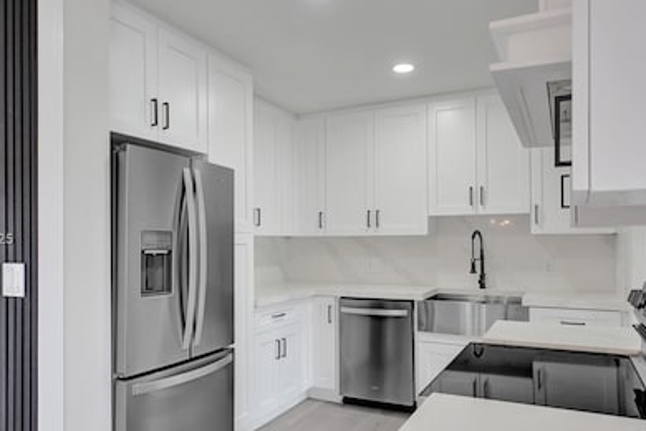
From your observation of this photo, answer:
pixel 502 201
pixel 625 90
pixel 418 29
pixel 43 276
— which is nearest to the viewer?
pixel 625 90

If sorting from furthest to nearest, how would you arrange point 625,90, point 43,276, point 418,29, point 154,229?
point 418,29
point 154,229
point 43,276
point 625,90

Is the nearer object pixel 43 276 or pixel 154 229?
pixel 43 276

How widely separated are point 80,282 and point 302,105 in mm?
2633

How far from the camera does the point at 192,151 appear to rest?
2.80 metres

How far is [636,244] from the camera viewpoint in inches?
101

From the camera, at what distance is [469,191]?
147 inches

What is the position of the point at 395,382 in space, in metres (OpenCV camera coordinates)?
(0.54, 1.26, 3.69)

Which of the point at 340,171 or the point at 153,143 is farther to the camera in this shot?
the point at 340,171

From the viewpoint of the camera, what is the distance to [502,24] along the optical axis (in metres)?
0.92

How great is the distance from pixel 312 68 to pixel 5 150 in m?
1.93

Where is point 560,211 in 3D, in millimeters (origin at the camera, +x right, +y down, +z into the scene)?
(1657, -24, 3458)

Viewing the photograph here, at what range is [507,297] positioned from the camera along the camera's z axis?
3.55m

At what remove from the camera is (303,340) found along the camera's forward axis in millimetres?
3924

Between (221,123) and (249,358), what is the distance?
1.51 meters

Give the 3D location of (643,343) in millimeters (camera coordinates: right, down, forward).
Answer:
(1072, 431, 1633)

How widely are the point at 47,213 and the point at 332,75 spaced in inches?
84.7

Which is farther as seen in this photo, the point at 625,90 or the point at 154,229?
the point at 154,229

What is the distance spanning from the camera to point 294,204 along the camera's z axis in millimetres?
4280

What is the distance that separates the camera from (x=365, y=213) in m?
4.12

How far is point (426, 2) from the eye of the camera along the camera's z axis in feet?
7.95

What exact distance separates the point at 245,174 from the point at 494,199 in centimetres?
181

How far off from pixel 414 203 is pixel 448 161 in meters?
0.40
